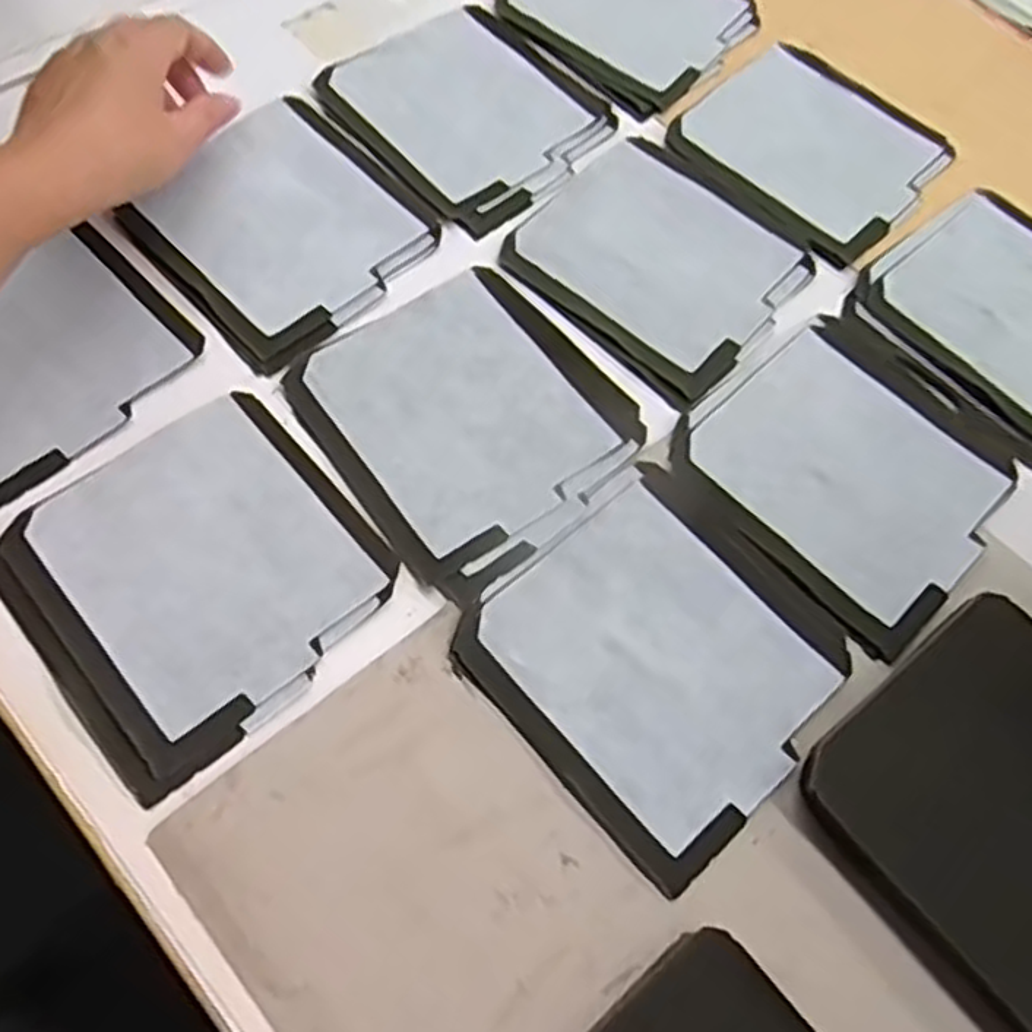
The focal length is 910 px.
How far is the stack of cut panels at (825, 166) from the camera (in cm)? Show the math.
Endpoints: (723, 84), (902, 215)
Physical span: about 13.0 cm
Apparent span = sqrt((902 - 723)^2 + (215 - 84)^2) = 222 px
Distance = focal length * physical span / apparent span = 910 * 13.0 / 222 = 53.3 cm
